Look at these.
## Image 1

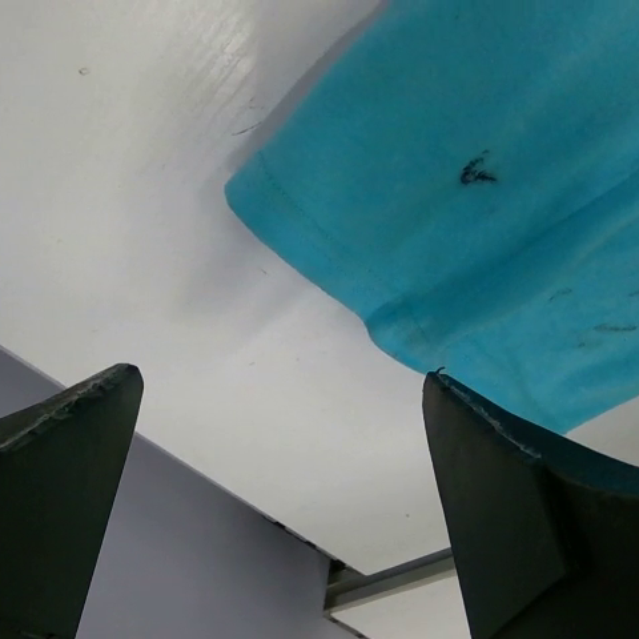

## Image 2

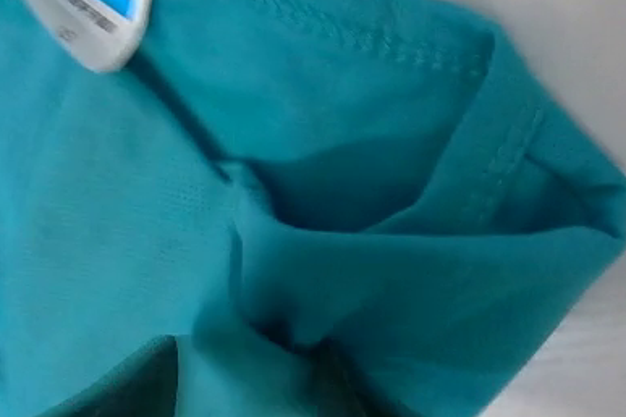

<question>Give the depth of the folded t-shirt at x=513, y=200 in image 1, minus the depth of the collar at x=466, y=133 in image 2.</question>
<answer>0.045 meters.</answer>
